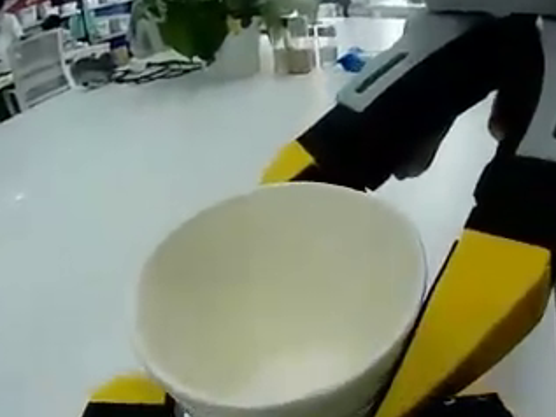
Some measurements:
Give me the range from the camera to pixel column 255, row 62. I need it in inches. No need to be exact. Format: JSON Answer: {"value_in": 31}
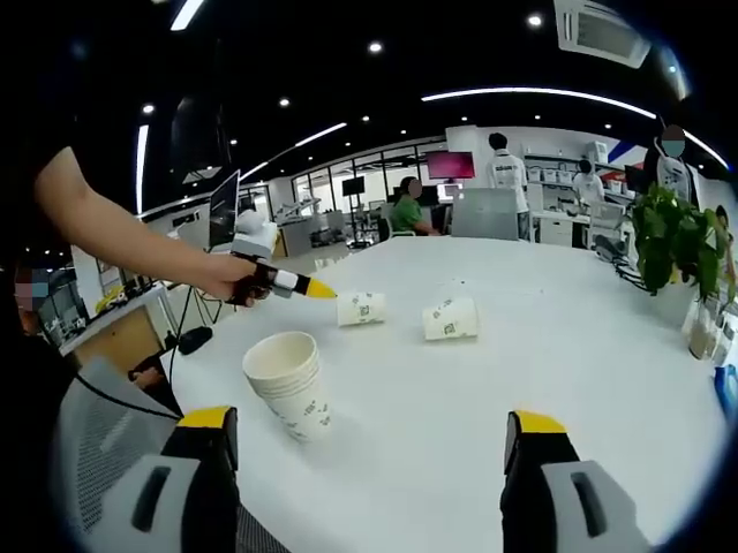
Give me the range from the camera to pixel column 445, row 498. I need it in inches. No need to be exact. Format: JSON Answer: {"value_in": 6}
